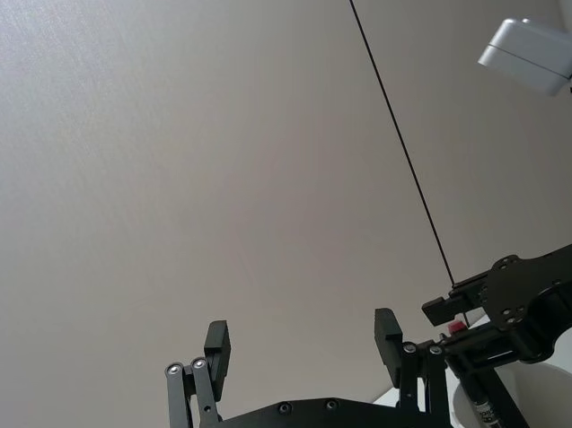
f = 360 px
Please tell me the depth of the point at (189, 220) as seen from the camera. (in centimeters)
approximately 37.6 cm
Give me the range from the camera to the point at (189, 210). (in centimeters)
approximately 37.6 cm
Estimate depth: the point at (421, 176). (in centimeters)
approximately 49.0 cm
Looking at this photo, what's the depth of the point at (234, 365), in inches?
approximately 15.3 in
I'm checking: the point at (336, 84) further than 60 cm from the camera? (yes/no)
no
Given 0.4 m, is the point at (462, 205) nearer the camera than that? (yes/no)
no
